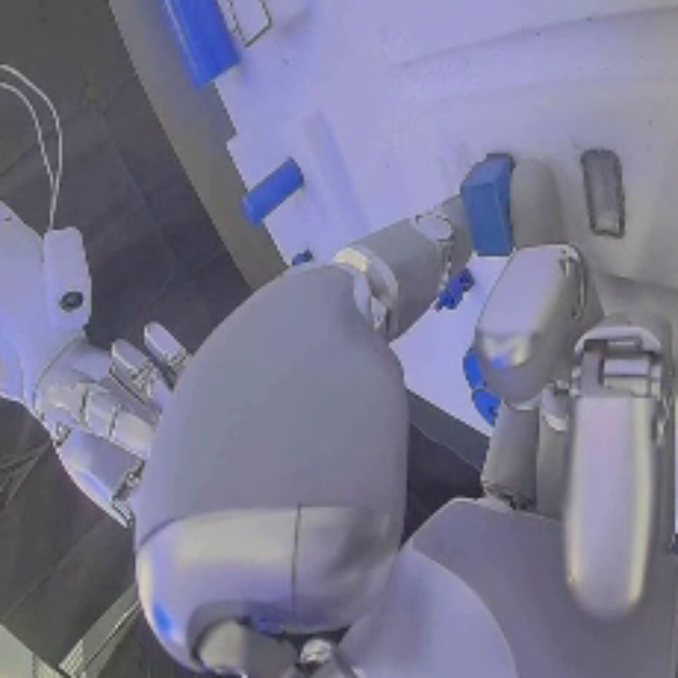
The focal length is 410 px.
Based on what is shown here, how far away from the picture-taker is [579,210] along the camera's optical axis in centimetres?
9.9

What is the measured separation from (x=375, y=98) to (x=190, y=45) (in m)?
0.14

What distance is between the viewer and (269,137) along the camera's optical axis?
0.25 meters

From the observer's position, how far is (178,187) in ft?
3.58

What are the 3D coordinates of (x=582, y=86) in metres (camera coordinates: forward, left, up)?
(0.079, -0.060, 0.052)

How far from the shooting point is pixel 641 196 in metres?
0.08

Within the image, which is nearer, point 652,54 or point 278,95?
point 652,54

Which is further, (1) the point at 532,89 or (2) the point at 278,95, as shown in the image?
(2) the point at 278,95

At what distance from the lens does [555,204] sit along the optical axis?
101mm

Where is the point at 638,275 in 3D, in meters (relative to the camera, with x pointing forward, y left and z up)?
(0.094, -0.088, 0.014)

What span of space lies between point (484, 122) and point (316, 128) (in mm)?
114

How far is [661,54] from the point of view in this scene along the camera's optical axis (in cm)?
6.0

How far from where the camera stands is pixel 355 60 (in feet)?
0.50

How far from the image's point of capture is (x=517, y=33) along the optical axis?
84 millimetres

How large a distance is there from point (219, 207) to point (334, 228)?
0.40 meters

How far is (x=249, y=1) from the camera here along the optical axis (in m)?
0.16

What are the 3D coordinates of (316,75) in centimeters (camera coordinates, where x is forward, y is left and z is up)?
(18.3, 1.6, 10.3)

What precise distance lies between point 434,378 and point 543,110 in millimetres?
219

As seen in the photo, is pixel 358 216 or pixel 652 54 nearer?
pixel 652 54

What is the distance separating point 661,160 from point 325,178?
173mm

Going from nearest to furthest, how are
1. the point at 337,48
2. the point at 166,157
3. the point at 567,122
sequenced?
the point at 567,122 < the point at 337,48 < the point at 166,157

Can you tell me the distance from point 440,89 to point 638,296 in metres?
0.09

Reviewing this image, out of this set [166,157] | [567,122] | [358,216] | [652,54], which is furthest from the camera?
[166,157]
